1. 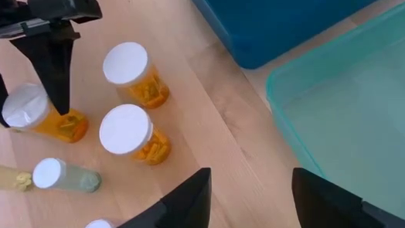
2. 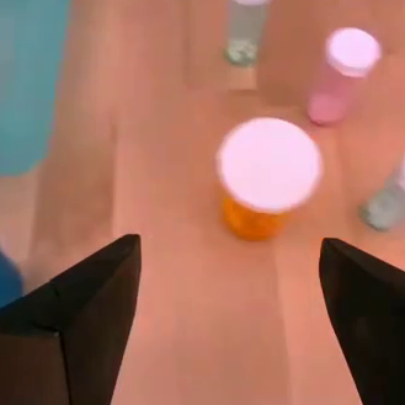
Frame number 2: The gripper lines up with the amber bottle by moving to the right.
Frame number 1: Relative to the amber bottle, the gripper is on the right.
